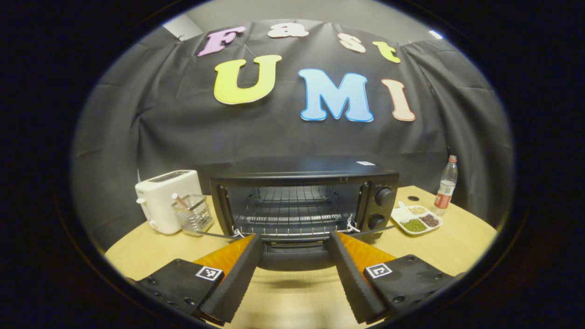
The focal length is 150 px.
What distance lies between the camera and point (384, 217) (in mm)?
253

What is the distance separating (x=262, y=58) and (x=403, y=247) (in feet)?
3.321

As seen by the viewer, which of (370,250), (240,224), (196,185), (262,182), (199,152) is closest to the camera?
(370,250)

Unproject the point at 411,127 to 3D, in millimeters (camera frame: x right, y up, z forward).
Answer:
(687, 248, 637)

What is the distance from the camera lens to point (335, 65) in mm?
608

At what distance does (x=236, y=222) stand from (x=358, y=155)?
0.594 metres

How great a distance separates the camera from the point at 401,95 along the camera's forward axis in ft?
2.064

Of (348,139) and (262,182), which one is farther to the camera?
(348,139)

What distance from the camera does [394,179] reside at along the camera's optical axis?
0.242m

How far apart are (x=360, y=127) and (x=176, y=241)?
2.864ft

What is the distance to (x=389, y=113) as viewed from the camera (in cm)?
63.5

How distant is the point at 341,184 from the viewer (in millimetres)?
247

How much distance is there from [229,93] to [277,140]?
34.9cm

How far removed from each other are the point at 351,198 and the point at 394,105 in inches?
28.24

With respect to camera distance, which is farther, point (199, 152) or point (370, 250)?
point (199, 152)

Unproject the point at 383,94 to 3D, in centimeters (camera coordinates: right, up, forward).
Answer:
(50.2, 44.5, 62.9)

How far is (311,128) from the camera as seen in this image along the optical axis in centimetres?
63.3

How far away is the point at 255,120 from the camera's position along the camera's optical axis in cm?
61.3

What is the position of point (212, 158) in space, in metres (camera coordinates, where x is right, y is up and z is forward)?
(-0.365, 0.032, 0.614)

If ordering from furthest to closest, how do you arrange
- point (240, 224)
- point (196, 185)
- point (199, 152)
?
point (199, 152), point (196, 185), point (240, 224)

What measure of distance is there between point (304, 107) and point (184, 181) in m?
0.582

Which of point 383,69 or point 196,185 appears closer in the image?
point 196,185

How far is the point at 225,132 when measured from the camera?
0.603m
